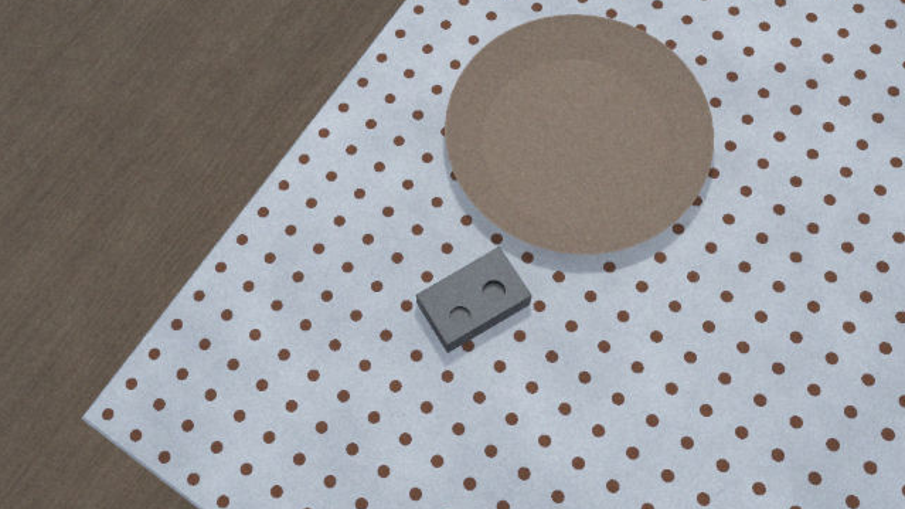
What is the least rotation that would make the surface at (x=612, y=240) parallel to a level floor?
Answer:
~38°
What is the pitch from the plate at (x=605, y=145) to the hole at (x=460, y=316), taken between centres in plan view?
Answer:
~7 inches
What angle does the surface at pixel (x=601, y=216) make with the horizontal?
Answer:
~1°
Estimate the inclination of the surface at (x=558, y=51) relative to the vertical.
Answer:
~56°
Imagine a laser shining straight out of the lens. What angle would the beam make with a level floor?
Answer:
~71°
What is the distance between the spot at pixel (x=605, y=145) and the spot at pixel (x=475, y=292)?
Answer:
~6 inches
